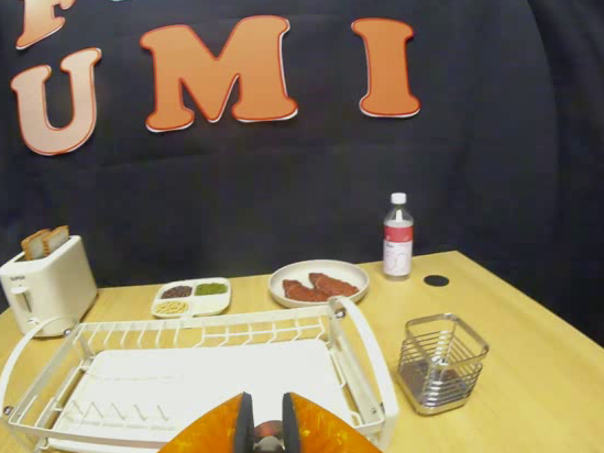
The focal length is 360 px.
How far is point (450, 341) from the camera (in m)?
0.380
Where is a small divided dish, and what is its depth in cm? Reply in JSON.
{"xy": [191, 296], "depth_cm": 67.6}
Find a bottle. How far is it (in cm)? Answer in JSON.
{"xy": [397, 236], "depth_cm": 64.5}
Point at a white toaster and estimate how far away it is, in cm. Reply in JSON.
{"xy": [47, 282], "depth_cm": 53.2}
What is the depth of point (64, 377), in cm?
44.1
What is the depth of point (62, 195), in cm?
80.8
